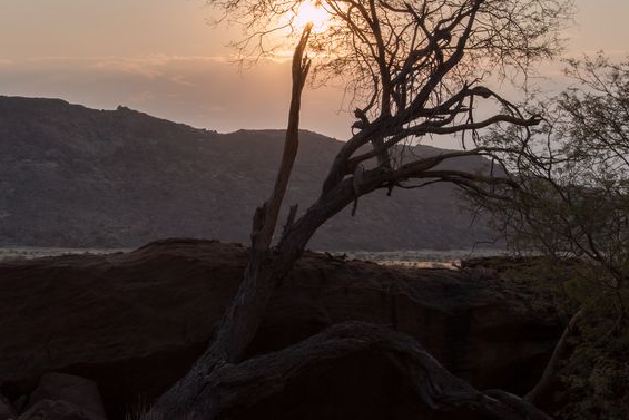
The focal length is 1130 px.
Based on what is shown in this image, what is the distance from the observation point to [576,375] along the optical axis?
51.8ft

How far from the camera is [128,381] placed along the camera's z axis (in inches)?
659

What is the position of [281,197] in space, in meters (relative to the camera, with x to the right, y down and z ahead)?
(-0.50, -0.18, 16.73)

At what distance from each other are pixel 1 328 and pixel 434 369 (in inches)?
261

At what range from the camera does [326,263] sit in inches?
712

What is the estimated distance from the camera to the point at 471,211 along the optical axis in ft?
57.0

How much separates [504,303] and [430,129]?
3297 mm

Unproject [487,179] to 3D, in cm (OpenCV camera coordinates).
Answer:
(255, -45, 1679)

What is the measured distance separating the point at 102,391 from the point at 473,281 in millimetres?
6314

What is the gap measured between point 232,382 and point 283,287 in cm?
272

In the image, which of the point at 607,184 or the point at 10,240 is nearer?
the point at 607,184

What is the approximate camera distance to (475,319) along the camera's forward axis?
18.1 metres

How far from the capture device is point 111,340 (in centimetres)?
1672

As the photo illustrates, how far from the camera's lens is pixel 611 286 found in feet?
50.1

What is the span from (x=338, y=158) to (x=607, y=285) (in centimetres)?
416

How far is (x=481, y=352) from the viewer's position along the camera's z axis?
17969mm

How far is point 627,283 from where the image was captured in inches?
600

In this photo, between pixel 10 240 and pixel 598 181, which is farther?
pixel 10 240

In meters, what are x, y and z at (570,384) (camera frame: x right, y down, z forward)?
(3.59, 2.45, 16.07)

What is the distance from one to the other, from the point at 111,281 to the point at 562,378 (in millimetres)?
6851

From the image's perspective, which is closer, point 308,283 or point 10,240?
point 308,283
